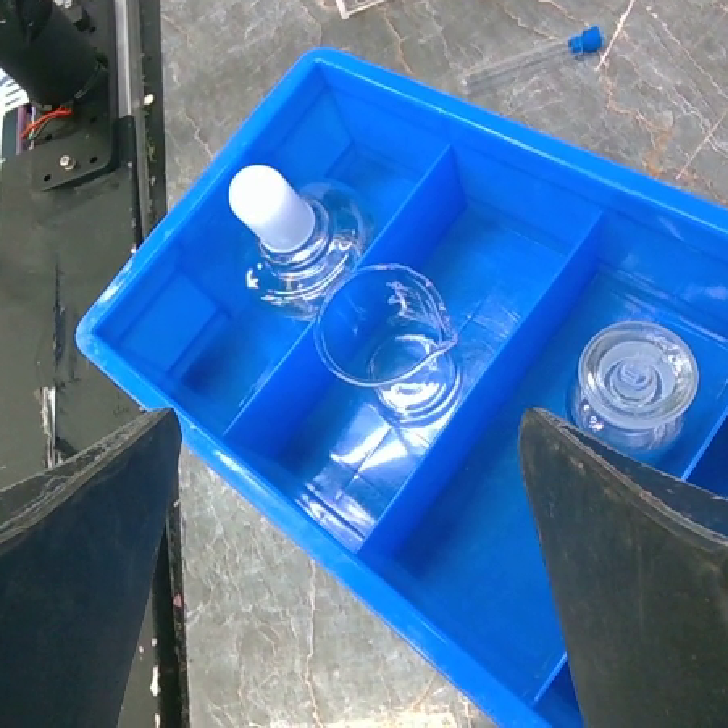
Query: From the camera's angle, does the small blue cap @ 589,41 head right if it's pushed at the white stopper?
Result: no
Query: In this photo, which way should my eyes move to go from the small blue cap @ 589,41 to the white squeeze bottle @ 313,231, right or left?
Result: left
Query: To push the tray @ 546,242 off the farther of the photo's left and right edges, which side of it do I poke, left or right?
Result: right
